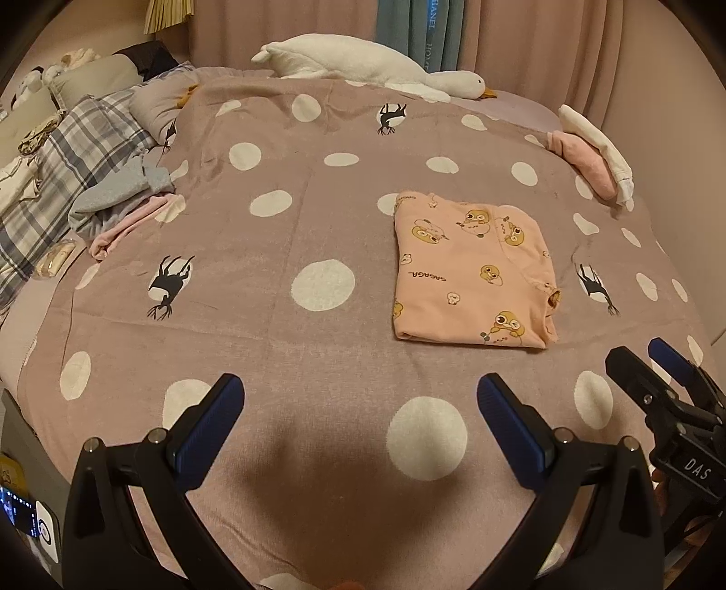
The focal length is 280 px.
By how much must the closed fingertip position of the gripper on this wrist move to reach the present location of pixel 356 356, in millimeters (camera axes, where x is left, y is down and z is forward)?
(5, 15, 102)

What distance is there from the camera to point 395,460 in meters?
0.177

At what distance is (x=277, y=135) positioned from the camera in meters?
0.485

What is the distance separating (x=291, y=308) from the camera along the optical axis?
26.4cm

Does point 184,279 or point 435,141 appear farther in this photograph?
point 435,141

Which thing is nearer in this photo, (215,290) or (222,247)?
(215,290)

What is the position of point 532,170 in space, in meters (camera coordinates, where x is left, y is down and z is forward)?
(-0.375, -0.281, 0.489)

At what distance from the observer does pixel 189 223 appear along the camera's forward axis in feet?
1.151

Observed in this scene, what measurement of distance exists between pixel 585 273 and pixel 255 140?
0.631 metres

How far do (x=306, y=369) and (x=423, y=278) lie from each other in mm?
140

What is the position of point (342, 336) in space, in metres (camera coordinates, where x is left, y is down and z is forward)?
(0.018, 0.035, 0.244)

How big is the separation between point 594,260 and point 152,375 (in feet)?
1.984

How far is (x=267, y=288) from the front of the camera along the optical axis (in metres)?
0.280

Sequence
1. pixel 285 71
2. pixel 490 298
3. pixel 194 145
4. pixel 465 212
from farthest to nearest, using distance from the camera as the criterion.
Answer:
pixel 285 71, pixel 194 145, pixel 465 212, pixel 490 298

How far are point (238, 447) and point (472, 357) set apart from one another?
0.693ft

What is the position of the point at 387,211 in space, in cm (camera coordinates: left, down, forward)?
(-3.4, -12.0, 37.7)

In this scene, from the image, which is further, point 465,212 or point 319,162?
point 319,162

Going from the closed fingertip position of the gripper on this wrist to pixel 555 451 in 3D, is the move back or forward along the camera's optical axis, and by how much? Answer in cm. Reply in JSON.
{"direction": "back", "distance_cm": 7.3}

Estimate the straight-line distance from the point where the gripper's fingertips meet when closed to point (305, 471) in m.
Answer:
0.106

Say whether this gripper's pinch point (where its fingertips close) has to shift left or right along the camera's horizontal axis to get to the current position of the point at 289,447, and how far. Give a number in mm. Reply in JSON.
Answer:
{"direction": "left", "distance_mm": 54}

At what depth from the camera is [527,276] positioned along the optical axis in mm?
273

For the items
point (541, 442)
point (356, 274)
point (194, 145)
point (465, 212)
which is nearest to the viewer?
point (541, 442)

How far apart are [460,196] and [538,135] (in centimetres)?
43.3

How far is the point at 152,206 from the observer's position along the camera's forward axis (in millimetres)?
357

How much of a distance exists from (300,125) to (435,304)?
48.5cm

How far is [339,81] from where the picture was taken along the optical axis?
51.5cm

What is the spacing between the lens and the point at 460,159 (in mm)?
496
